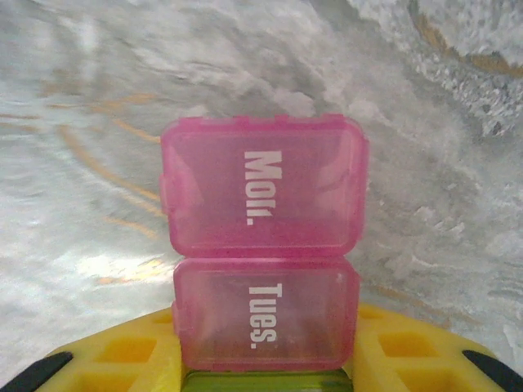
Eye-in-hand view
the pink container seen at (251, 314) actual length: 4 cm
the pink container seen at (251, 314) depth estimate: 7 cm
